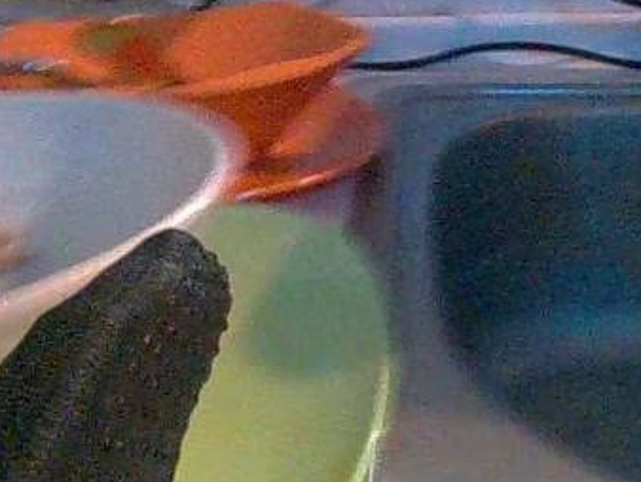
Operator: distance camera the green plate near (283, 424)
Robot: 188 mm
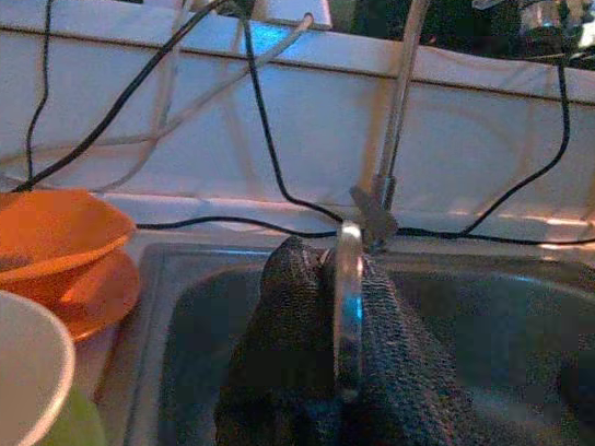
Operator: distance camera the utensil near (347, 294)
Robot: 65 mm
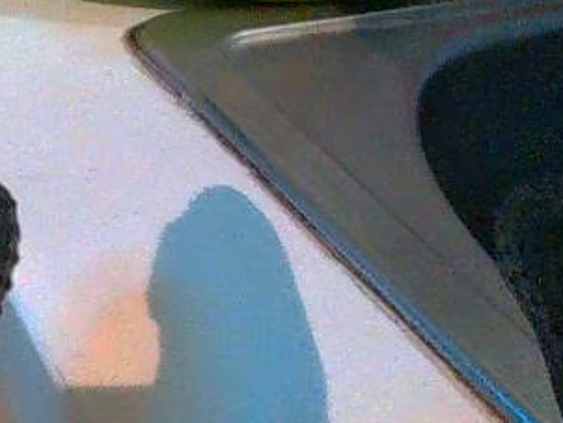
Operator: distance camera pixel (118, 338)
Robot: 135 mm
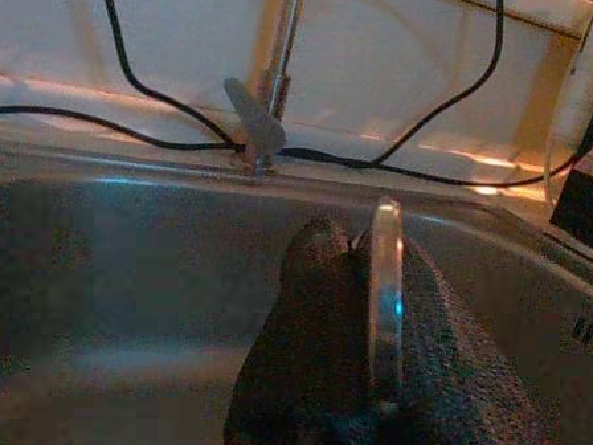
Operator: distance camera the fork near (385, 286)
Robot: 66 mm
